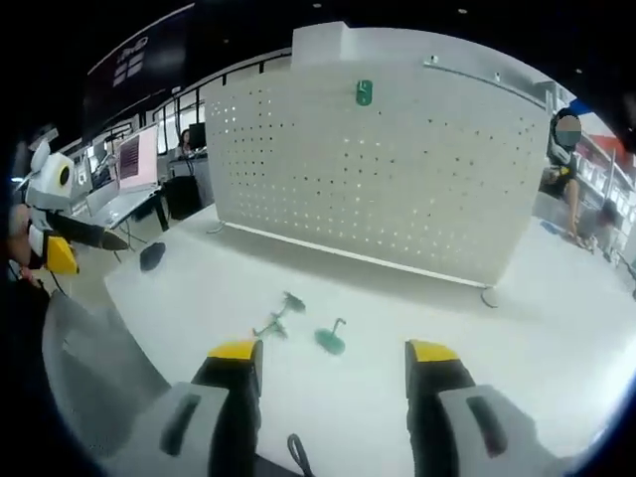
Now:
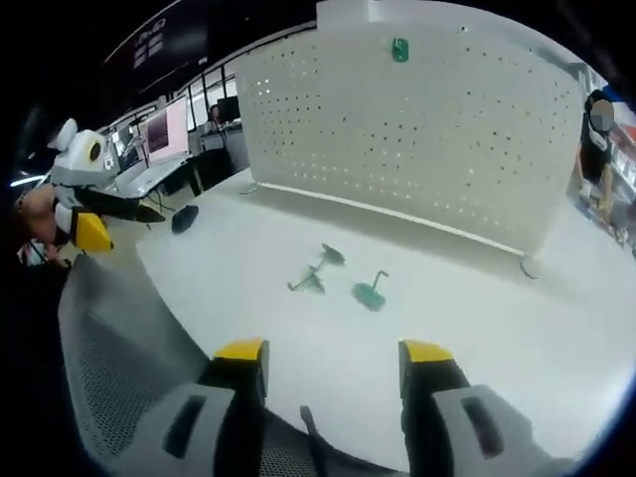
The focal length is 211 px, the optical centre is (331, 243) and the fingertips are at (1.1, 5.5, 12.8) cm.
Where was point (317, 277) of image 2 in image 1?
[280, 324]
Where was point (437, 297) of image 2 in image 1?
[396, 338]
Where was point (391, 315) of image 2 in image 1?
[351, 357]
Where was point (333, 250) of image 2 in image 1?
[294, 297]
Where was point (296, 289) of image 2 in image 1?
[261, 335]
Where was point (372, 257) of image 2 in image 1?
[330, 304]
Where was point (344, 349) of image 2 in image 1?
[309, 391]
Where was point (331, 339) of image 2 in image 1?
[296, 382]
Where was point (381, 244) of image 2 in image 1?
[339, 290]
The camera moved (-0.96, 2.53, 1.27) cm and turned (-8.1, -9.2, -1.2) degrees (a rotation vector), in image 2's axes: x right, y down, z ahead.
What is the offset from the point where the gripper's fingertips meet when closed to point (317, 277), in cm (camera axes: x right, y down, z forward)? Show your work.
Match in image 1: (280, 324)
Lens distortion: too large to triangulate
Depth ≈ 29.3 cm
Right of the camera = (x − centre x) × depth / focal length = (317 − 331) × 29.3 / 211 = -1.9 cm
Down from the camera = (y − centre y) × depth / focal length = (277 − 243) × 29.3 / 211 = 4.7 cm
From the fingertips = (right, down, depth) − fingertips = (-1.9, 4.7, 29.3) − (1.1, 5.5, 12.8) = (-3.0, -0.8, 16.5) cm
Would the fingertips close on that exact spot? no
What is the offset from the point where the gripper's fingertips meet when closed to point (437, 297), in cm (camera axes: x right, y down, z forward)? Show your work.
Match in image 1: (396, 338)
Lens distortion: too large to triangulate
Depth ≈ 25.2 cm
Right of the camera ≈ 14.3 cm
Down from the camera ≈ 7.2 cm
From the fingertips = (right, down, depth) − fingertips = (14.3, 7.2, 25.2) − (1.1, 5.5, 12.8) = (13.2, 1.7, 12.4) cm
Would the fingertips close on that exact spot? no
